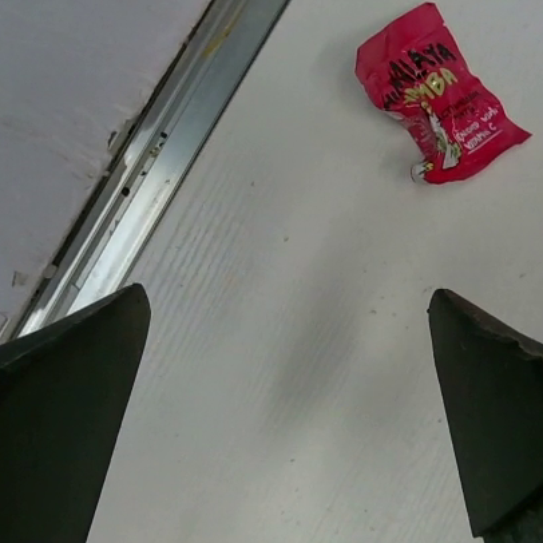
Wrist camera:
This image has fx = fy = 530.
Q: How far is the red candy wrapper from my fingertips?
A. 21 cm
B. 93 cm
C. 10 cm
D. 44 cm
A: A
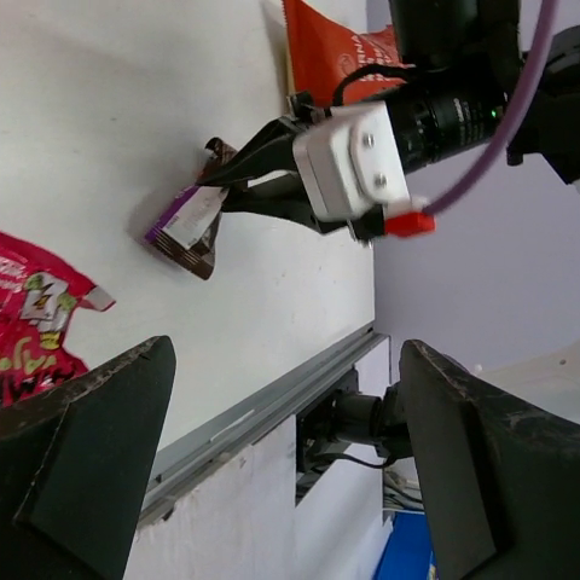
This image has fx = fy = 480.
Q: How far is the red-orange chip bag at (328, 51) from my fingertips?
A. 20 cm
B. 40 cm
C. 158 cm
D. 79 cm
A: B
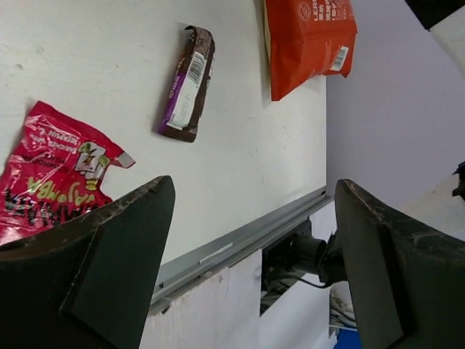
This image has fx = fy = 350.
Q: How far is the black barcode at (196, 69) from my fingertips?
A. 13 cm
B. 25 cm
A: B
